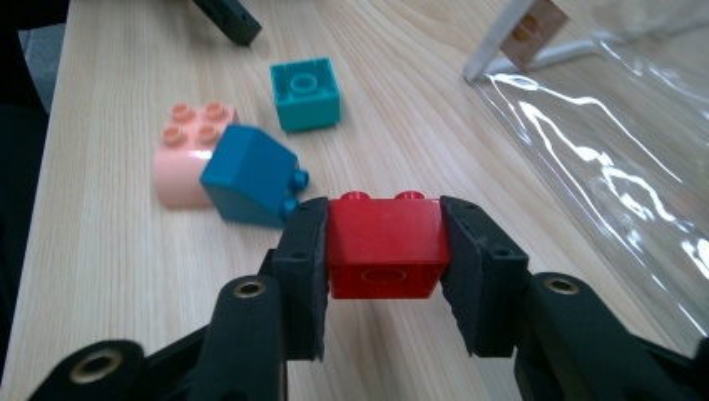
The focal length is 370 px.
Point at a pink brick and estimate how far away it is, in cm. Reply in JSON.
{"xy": [184, 157], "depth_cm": 15.9}
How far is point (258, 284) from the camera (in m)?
0.067
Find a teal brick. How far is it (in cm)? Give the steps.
Location: (305, 94)
Edges: (301, 60), (311, 130)
Size in pixels = √((311 - 301)² + (130 - 60)²) = 71 px
Physical size ≈ 3.7 cm
Distance = focal length · physical size / size in pixels = 370 · 3.7 / 71 = 19.3 cm
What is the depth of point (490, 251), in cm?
7.1
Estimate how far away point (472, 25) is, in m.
0.249
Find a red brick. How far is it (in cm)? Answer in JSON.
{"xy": [385, 244], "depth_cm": 9.0}
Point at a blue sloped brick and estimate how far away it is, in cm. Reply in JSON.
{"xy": [249, 176], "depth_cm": 14.5}
